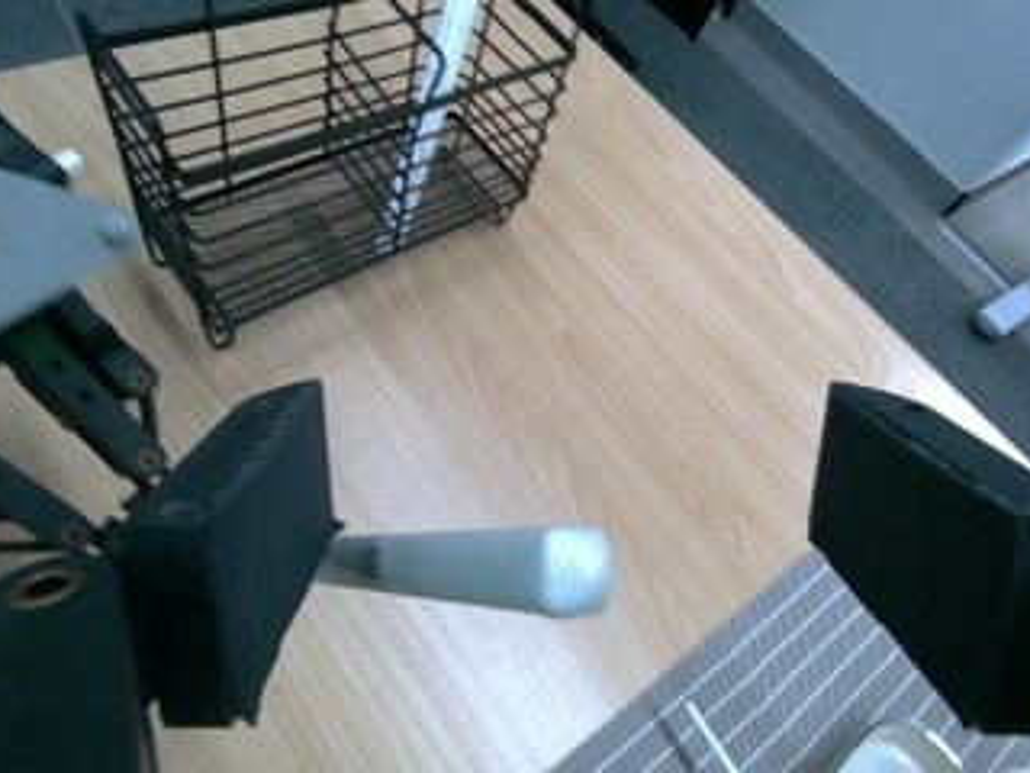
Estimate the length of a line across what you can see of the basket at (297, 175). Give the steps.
Actual size ≈ 22.1 cm
Opposite edges: (129, 189), (575, 51)
Apparent size = √((575 − 129)² + (189 − 51)²) = 467 px
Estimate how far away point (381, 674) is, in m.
0.299
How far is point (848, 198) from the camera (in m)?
1.562
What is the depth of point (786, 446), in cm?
40.6
